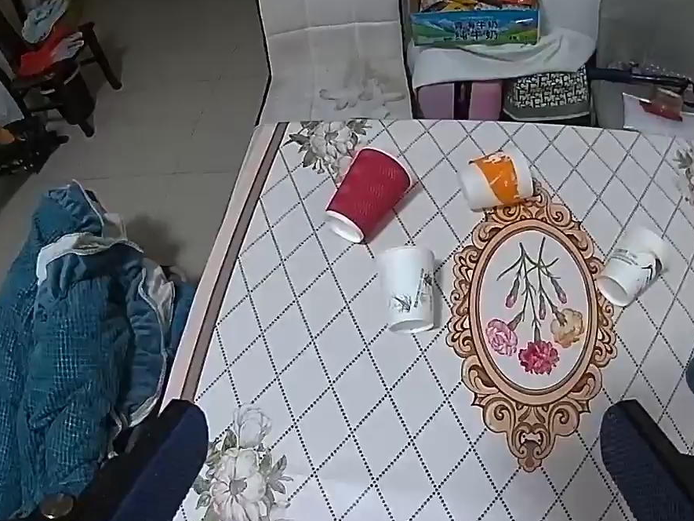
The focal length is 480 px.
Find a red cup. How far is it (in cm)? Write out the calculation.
Position in the image: (368, 194)
Endpoints: (340, 181), (393, 212)
Size in pixels = sqrt((393 - 340)^2 + (212 - 181)^2) = 61 px
Physical size: about 8.3 cm
Depth = focal length * physical size / size in pixels = 480 * 8.3 / 61 = 65.3 cm
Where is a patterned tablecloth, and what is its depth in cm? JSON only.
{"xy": [367, 434], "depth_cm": 51.7}
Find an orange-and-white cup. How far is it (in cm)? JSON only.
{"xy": [496, 180], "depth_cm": 61.6}
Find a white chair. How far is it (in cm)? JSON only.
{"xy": [330, 19], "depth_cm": 120.8}
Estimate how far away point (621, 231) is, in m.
0.64
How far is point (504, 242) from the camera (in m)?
0.64
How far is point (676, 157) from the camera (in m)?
0.72
